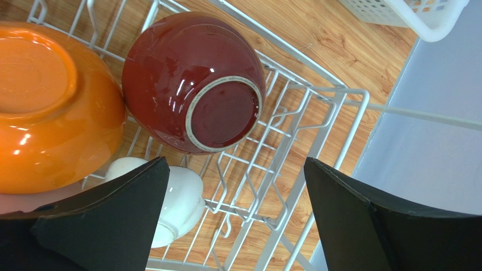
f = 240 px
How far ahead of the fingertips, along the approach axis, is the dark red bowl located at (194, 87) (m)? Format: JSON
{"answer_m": 0.039}
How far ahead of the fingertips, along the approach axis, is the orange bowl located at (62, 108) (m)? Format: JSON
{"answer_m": 0.017}
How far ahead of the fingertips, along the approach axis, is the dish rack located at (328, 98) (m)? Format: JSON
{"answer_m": 0.112}
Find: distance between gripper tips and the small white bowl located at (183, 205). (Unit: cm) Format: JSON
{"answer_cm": 7.4}
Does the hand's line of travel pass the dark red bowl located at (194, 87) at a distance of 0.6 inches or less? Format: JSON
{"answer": false}
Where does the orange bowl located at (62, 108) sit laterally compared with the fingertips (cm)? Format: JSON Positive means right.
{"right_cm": -10.0}
